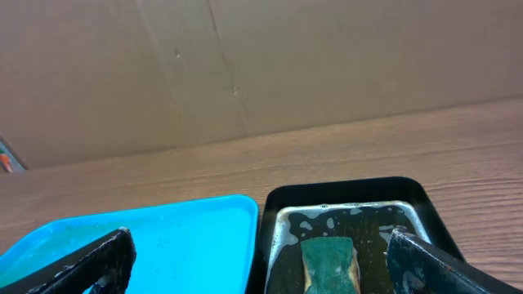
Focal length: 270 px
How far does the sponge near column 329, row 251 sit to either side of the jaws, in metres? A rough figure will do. 0.07 m right, roughly.
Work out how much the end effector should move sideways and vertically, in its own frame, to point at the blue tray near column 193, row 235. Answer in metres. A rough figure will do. You'd move 0.10 m left and 0.20 m down.
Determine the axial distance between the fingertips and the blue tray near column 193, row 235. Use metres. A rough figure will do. About 0.22 m along the axis.
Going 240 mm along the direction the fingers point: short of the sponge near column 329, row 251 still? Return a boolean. false
